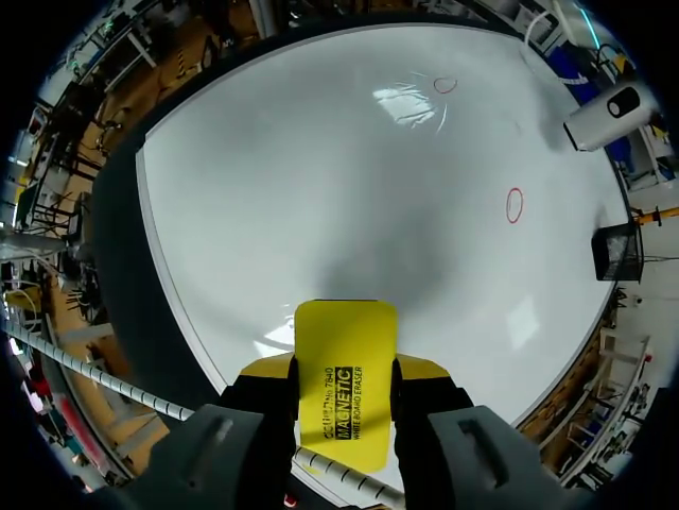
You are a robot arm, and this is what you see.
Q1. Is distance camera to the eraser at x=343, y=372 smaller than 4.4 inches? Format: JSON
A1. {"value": true}

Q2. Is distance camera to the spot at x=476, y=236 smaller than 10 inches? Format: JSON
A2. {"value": true}

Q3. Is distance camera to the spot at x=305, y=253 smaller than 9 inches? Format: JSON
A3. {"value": true}

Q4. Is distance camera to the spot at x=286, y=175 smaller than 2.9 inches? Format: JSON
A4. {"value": false}

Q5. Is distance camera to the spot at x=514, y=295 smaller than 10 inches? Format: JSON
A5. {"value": true}

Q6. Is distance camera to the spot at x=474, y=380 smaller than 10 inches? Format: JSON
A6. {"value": true}

